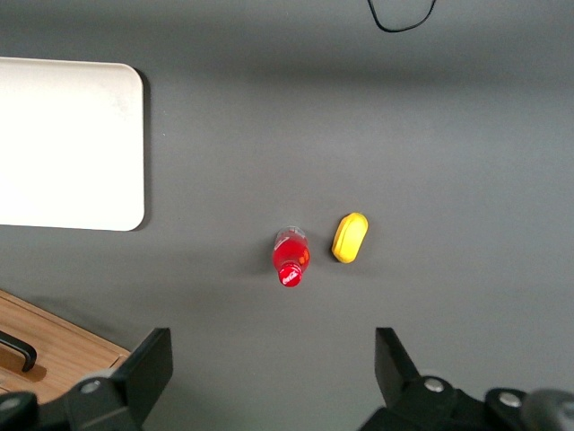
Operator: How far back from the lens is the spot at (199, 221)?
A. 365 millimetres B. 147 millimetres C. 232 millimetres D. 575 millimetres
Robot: D. 575 millimetres
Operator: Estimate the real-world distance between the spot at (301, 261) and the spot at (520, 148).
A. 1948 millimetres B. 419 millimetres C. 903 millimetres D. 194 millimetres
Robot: B. 419 millimetres
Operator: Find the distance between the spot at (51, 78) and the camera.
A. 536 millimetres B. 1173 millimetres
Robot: A. 536 millimetres
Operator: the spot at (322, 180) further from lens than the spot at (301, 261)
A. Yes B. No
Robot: A. Yes
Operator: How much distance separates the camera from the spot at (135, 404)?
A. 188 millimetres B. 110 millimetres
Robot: B. 110 millimetres
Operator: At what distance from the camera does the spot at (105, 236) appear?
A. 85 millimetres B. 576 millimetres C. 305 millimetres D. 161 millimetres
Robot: B. 576 millimetres
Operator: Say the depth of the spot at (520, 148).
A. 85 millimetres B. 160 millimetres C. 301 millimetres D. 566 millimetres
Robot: D. 566 millimetres
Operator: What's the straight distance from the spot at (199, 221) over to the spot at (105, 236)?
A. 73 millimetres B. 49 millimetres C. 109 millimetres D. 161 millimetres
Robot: D. 161 millimetres
